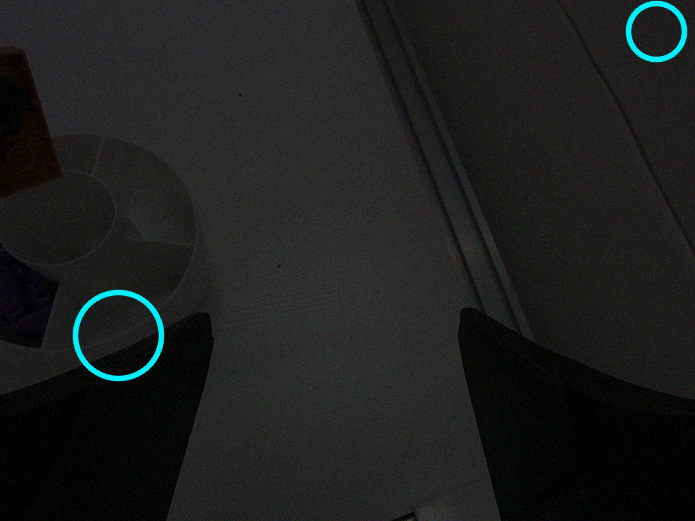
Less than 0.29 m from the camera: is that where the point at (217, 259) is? no
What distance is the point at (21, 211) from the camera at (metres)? 0.249 m
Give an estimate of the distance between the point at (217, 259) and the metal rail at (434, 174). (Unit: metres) 0.247 m
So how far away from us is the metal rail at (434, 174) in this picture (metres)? 0.468 m
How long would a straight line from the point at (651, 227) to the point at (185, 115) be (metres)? 0.416 m
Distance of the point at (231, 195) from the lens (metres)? 0.397 m
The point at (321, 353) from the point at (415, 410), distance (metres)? 0.093 m
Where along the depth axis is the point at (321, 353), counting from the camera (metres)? 0.364 m
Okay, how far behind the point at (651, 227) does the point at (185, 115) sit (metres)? 0.100 m
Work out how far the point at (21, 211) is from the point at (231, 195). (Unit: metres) 0.173 m
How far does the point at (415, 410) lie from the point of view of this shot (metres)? 0.362 m
